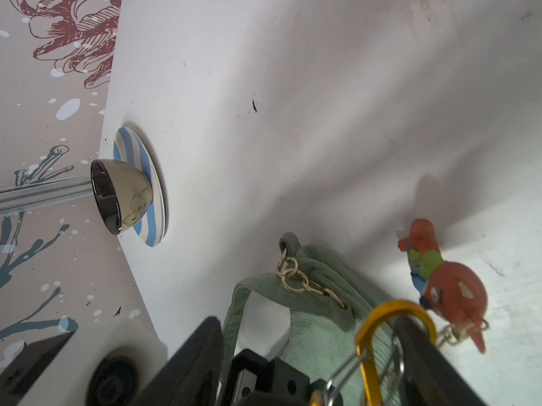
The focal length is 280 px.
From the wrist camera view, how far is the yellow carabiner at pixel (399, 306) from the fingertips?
roughly 1.6 in
